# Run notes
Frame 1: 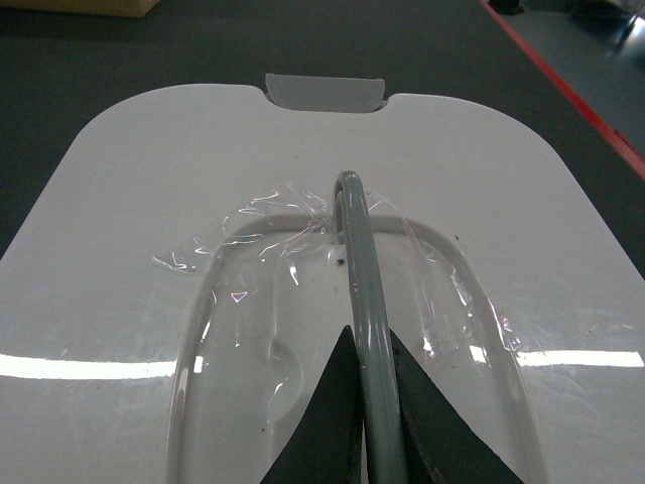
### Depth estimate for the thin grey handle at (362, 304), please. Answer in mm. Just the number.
88

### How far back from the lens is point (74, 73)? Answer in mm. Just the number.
610

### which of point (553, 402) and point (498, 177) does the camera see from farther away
point (498, 177)

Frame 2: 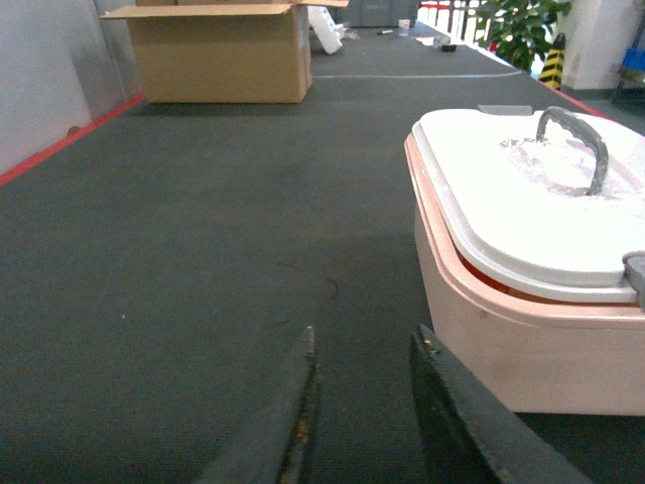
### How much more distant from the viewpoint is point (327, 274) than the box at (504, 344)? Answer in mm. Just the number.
233

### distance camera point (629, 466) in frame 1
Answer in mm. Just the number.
110

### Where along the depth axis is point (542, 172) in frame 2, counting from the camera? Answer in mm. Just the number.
346

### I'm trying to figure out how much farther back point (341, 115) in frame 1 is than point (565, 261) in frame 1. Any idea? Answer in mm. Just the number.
41

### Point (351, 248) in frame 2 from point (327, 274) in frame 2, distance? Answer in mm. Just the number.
66

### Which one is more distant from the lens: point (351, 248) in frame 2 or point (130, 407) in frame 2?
point (351, 248) in frame 2

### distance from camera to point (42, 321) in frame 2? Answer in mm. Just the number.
443

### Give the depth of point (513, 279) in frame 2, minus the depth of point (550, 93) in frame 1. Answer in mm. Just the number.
-474

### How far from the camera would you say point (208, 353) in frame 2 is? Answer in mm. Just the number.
401

